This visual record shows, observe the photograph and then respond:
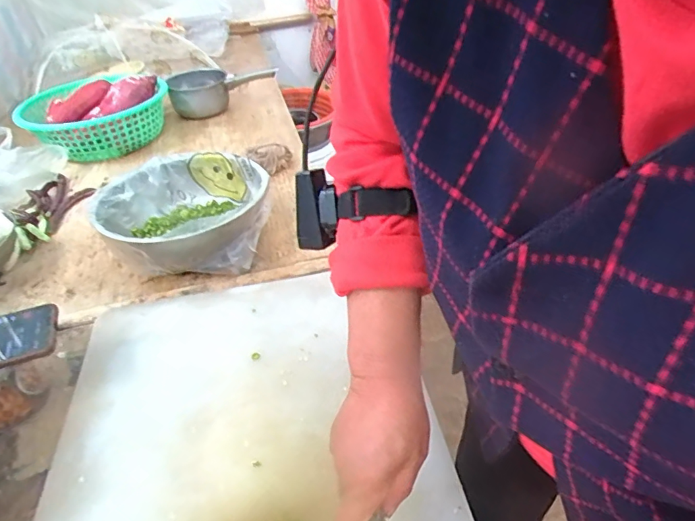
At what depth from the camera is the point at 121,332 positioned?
61.2cm

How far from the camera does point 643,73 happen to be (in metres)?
0.153

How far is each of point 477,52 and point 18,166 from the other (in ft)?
3.419

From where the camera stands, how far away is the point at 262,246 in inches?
30.41

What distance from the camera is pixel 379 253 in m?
0.361

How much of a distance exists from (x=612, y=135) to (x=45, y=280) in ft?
2.693

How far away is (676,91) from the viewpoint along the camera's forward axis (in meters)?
0.148

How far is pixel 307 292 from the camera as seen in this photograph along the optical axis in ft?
2.128

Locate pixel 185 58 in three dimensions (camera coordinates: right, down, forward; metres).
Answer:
(-0.509, -0.633, 1.465)

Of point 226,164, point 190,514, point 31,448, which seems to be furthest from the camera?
point 226,164

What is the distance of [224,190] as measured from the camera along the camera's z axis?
856 millimetres

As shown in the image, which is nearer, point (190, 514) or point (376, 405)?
point (376, 405)

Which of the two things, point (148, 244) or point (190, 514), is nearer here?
point (190, 514)

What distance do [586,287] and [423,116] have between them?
11.0 centimetres

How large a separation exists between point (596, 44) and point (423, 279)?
21.2cm

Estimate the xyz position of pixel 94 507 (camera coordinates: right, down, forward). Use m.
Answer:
(-0.240, 0.235, 0.442)

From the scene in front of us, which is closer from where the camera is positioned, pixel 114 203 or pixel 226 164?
pixel 114 203

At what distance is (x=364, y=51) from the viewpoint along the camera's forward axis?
0.964 feet

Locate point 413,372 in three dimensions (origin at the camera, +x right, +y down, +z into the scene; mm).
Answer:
(50, 85, 357)

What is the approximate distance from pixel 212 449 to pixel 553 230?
0.430 m

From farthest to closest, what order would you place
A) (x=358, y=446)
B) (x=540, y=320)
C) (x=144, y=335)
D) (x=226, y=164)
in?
(x=226, y=164), (x=144, y=335), (x=358, y=446), (x=540, y=320)

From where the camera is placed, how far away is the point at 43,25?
1.292 meters

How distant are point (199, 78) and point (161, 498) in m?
1.039
